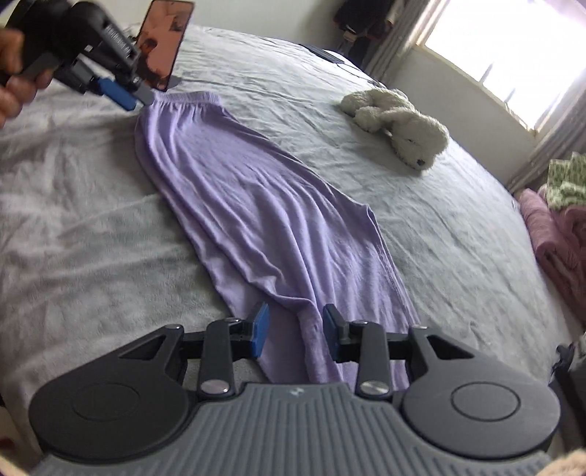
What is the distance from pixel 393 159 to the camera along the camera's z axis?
53.5 cm

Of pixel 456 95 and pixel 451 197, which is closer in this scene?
pixel 451 197

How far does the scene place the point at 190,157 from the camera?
255 millimetres

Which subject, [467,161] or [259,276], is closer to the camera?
[259,276]

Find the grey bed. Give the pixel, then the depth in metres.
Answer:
(92,238), 0.164 metres

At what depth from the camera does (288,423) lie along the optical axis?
4.5 cm

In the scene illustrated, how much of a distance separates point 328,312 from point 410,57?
2747 millimetres

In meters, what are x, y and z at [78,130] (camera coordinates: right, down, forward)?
(-0.263, -0.138, 0.232)

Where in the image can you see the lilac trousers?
[256,205]

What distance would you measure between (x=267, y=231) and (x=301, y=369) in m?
0.119

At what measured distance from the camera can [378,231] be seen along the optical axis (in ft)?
0.955

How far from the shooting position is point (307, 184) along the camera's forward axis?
30.5cm

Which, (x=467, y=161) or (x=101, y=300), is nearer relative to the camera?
(x=101, y=300)

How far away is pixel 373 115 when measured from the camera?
0.541m

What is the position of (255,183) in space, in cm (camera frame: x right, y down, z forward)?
(-3.9, -5.9, 26.5)

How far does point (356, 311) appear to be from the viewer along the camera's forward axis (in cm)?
21.5

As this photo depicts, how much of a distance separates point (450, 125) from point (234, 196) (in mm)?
2477

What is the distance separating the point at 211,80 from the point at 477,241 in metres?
0.625

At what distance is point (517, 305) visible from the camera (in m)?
0.358
